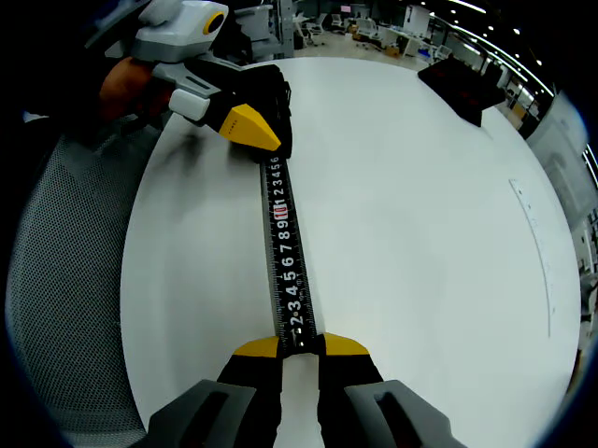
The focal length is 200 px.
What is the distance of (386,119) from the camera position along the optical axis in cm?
21.7

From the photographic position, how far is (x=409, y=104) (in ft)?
0.79

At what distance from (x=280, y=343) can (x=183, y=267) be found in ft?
0.35

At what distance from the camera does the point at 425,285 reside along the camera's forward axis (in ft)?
0.45

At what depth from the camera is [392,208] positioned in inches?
6.46

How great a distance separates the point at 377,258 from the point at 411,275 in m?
0.03

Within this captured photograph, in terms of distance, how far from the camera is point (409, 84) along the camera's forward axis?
11.10 inches

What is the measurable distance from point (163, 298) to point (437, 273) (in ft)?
0.78

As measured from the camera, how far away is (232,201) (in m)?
0.17

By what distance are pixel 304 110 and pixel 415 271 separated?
0.735ft

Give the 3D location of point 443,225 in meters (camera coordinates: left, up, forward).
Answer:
(-0.141, 0.011, 0.158)

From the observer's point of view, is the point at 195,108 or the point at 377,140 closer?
the point at 195,108

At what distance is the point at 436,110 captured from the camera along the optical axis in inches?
9.66

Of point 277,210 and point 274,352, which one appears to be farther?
point 277,210

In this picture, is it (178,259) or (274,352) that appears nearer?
(274,352)

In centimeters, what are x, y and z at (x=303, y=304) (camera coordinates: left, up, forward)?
(-0.2, -4.0, 11.3)

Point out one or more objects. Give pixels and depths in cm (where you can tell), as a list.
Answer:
- mesh chair (65, 281)
- case (272, 98): 16.0 cm

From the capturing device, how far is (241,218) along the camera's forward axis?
0.16 meters
